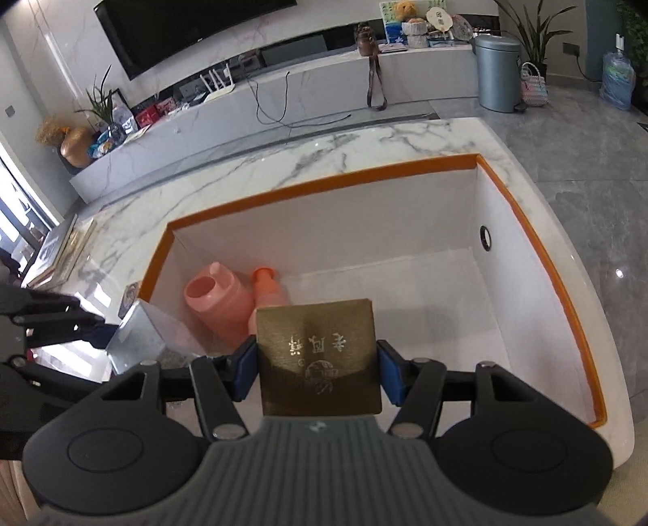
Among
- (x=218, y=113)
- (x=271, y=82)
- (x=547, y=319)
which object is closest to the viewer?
(x=547, y=319)

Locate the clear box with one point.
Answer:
[142, 336]

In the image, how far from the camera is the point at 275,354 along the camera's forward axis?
0.130m

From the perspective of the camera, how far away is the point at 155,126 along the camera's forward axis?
5.414 ft

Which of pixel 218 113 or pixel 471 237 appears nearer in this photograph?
pixel 471 237

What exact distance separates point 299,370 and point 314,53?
6.391 feet

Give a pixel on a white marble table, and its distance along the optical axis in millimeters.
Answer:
(365, 137), 504 millimeters

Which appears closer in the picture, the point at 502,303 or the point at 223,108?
the point at 502,303

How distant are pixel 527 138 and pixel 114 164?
8.667ft

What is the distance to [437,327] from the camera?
0.256m

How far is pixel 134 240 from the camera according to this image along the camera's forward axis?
518 millimetres

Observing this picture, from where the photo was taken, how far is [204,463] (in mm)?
43

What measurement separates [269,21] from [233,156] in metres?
0.881

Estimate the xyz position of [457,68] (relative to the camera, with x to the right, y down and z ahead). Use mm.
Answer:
(753, -1119, 1254)

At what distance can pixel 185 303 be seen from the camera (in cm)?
27.7

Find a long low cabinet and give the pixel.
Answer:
(284, 105)

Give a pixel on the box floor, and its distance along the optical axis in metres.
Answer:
(425, 315), 0.267 metres

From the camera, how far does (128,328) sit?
161mm

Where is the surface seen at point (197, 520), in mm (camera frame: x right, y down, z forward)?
(-18, 36, 30)

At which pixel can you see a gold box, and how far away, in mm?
[318,356], 130 mm

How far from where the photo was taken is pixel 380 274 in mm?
309

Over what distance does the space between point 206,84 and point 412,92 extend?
4.164 feet

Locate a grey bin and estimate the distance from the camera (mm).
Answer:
(498, 73), 1058 mm
